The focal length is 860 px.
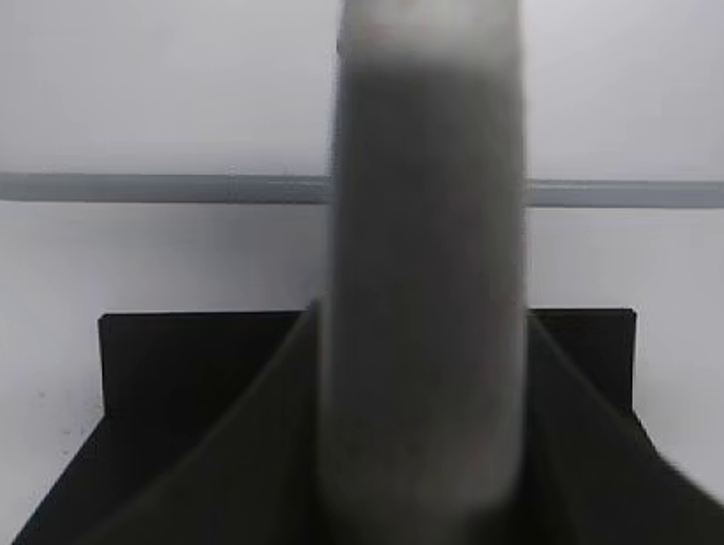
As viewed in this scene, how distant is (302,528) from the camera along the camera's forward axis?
0.081 m

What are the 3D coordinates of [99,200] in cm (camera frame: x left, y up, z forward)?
(7.4, 2.1, 25.1)

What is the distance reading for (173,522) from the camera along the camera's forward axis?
0.074 metres

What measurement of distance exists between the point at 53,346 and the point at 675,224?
0.188 m

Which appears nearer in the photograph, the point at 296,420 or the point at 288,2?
the point at 296,420

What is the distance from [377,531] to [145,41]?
18.5 centimetres

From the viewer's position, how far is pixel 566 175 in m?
0.239

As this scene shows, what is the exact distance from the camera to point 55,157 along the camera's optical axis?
0.807ft

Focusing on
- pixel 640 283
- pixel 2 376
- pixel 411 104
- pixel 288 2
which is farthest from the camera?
pixel 2 376

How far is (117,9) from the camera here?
23.1 centimetres

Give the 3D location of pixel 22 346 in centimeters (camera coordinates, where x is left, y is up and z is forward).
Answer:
(10.1, -2.1, 27.2)

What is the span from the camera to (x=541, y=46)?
22.7cm

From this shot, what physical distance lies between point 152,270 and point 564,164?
124 mm

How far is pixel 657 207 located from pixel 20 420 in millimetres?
202

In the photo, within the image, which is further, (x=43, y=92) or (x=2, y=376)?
(x=2, y=376)

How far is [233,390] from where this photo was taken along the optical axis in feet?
0.881

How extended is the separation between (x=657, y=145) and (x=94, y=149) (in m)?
0.157

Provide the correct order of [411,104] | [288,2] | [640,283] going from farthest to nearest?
[640,283], [288,2], [411,104]

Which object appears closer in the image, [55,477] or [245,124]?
[245,124]

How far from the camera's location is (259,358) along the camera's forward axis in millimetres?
265

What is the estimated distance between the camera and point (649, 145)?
23.4 cm

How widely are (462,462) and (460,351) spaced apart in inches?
0.41

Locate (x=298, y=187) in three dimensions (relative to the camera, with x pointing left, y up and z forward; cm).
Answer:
(1.8, 2.4, 24.5)
